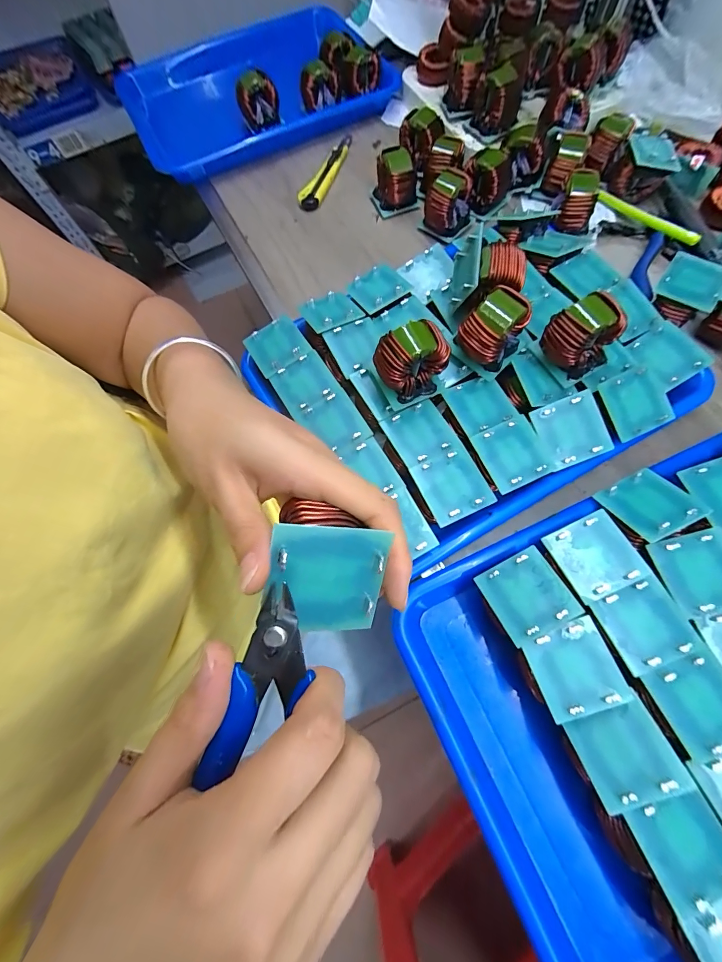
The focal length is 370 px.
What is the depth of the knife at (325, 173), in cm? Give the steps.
Opposite edges: (352, 138), (300, 208)
Actual size parallel to the image plane ≈ 10.7 cm
Apparent size = √((352 − 300)² + (208 − 138)²) = 87 px
Distance = focal length × actual size / apparent size = 370 × 10.7 / 87 = 45.5 cm
